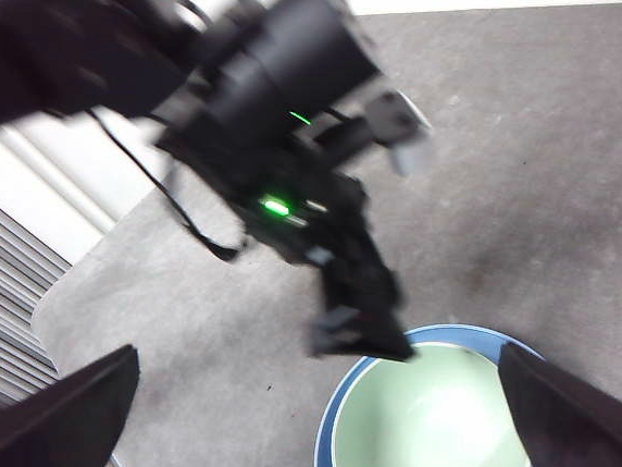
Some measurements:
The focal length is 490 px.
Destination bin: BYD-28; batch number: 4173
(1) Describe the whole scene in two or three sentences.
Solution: A black robot arm with small glowing green lights reaches over a mottled grey surface, looking slightly blurred. Near the bottom is a round dish with a blue rim and a pale green inside, and two dark gripper fingers show at the lower corners. A white area and a ridged grey area are visible at the left.
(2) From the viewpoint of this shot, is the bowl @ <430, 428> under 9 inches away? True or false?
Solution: False.
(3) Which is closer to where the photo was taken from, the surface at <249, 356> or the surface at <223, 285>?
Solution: The surface at <249, 356>.
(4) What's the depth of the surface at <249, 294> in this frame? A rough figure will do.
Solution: About 23 inches.
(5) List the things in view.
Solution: A black robot arm with a cable, a round blue-rimmed dish, a grey surface, and two dark gripper fingers are in view.
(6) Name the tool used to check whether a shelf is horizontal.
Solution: A spirit level
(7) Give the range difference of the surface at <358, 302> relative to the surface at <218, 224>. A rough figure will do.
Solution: About -17 inches.
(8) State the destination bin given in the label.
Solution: BYD-28
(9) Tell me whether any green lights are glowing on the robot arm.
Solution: Yes, there are green lights glowing on the arm.
